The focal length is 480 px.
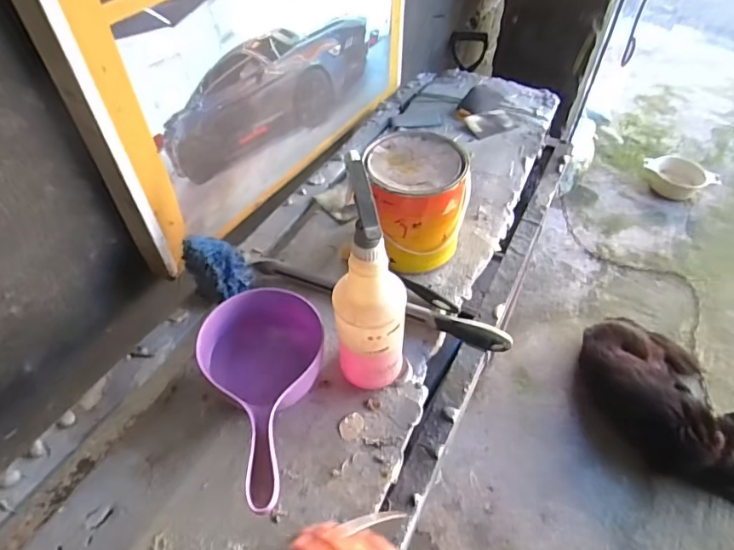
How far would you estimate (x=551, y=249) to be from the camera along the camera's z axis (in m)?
2.127

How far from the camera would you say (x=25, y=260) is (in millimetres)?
632

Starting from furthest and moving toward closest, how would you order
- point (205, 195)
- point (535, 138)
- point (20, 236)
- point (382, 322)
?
1. point (535, 138)
2. point (205, 195)
3. point (20, 236)
4. point (382, 322)

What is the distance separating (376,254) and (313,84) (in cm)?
56.6

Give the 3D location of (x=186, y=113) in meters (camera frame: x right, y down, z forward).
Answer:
(-0.260, -0.233, 0.696)

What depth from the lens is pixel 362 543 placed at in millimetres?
400

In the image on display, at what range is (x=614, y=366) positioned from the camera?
5.103 ft

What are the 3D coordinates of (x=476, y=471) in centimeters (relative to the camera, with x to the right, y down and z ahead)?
(33.5, 60.1, 147.7)

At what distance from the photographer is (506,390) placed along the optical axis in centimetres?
165.1

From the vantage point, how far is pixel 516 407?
1618 mm

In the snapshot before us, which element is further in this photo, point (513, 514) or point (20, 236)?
point (513, 514)

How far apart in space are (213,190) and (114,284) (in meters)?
0.219

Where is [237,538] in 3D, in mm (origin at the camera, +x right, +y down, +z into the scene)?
(-141, 286, 524)

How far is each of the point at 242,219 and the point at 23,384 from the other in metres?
0.429

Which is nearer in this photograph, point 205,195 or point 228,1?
point 228,1

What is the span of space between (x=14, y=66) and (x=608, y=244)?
2.170 metres

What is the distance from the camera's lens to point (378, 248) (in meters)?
0.482

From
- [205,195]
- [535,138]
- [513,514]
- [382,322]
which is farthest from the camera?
[513,514]

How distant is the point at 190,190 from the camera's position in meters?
0.765

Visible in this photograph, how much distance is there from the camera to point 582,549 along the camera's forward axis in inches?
52.27

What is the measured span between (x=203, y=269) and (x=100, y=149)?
0.206 m

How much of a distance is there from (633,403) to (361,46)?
1303mm

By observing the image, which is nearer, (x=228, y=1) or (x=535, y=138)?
(x=228, y=1)
